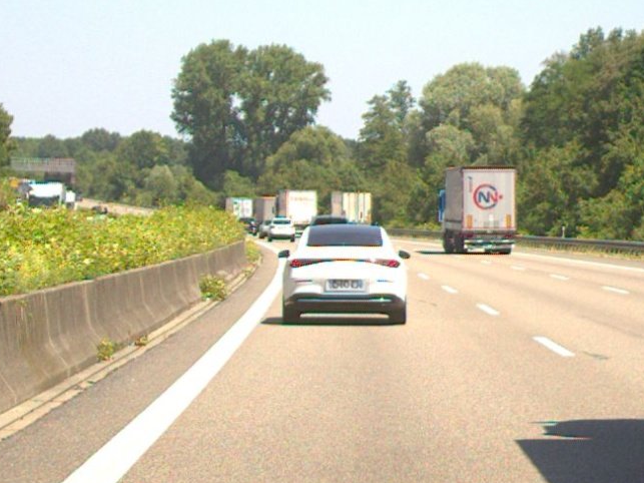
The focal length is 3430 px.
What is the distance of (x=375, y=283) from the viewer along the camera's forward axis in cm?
4761

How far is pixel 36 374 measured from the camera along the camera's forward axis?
28.0 meters

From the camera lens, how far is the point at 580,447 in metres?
22.6

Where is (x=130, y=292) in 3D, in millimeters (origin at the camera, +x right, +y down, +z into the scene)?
(-2187, 579, 39247)

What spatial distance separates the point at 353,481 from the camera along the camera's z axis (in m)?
19.5

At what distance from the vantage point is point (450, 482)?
19.6 m

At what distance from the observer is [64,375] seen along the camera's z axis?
29.6 meters

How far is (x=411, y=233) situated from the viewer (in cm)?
4785

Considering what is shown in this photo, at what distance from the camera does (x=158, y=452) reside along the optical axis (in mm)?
21529

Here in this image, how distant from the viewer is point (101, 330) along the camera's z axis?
35.2 m
